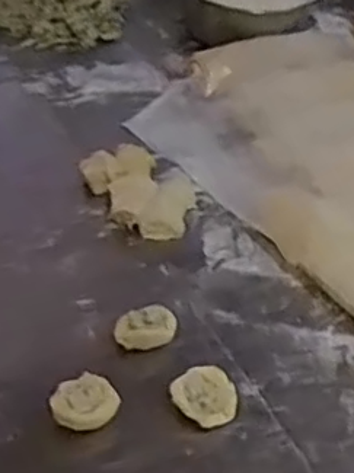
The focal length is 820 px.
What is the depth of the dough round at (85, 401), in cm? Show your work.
Edge pixels: (48, 401), (121, 401)
Actual size ~ 5.8 cm
Size in the image = 121 - 48 = 73 px
Distance = focal length * actual size / size in the image = 820 * 5.8 / 73 = 65.2 cm
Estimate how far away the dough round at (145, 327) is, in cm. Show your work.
Edge pixels: (114, 337), (177, 319)
Actual size ~ 5.7 cm
Size in the image = sqrt((177 - 114)**2 + (337 - 319)**2) = 66 px
Distance = focal length * actual size / size in the image = 820 * 5.7 / 66 = 70.8 cm
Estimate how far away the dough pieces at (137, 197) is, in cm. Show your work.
Edge pixels: (81, 160), (185, 230)
Actual size ~ 13.1 cm
Size in the image = sqrt((185 - 81)**2 + (230 - 160)**2) = 125 px
Distance = focal length * actual size / size in the image = 820 * 13.1 / 125 = 85.9 cm
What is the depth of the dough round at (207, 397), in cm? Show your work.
Edge pixels: (170, 396), (238, 396)
Actual size ~ 5.6 cm
Size in the image = 238 - 170 = 68 px
Distance = focal length * actual size / size in the image = 820 * 5.6 / 68 = 67.5 cm
